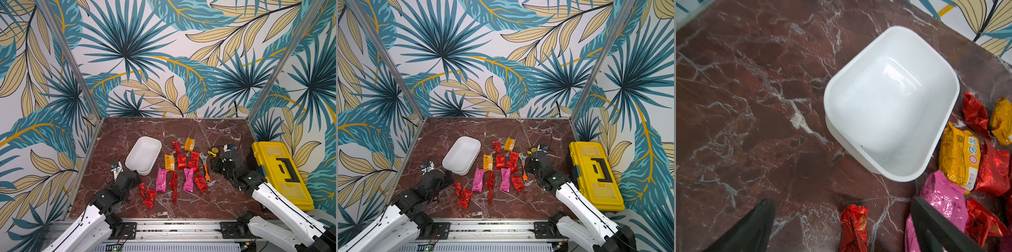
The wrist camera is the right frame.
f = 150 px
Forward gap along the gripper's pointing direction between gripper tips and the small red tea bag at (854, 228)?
approx. 0.040 m
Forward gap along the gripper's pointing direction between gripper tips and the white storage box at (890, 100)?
approx. 0.210 m
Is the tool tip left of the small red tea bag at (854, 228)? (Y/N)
Y
